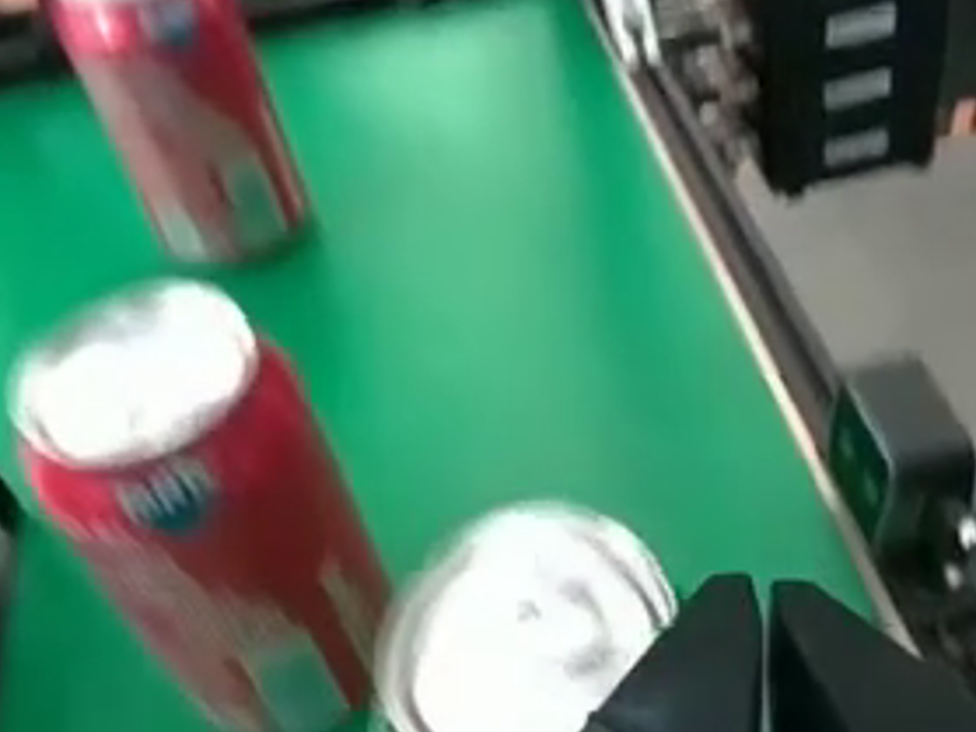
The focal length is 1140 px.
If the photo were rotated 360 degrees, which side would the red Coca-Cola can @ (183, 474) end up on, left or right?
left
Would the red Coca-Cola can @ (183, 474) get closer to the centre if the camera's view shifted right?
no
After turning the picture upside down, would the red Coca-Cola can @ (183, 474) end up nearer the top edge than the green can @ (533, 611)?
no
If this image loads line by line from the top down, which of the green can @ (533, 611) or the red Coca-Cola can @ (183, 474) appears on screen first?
the red Coca-Cola can
